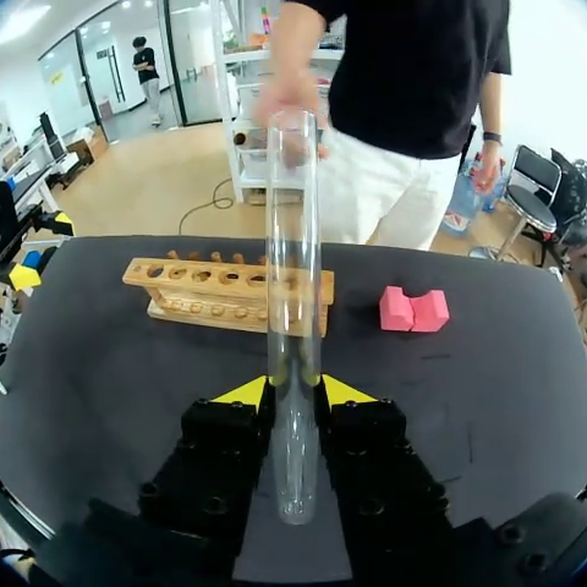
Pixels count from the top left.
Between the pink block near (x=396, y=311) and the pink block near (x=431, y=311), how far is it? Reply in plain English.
About 4.9 cm apart.
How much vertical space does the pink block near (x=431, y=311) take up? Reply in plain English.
It's 4.1 cm tall.
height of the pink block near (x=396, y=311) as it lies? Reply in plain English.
I'd say 3.9 cm.
